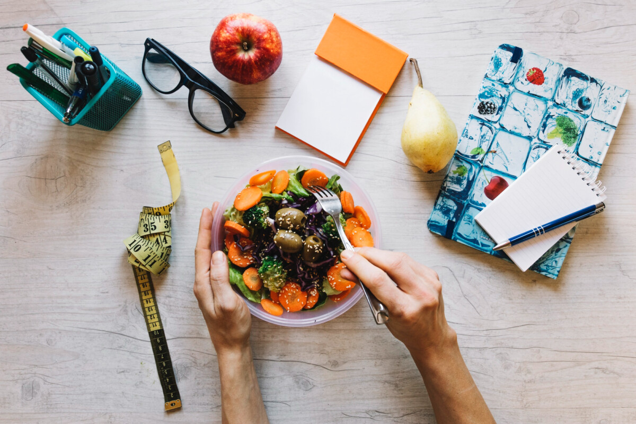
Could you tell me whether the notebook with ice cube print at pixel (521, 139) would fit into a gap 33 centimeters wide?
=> yep
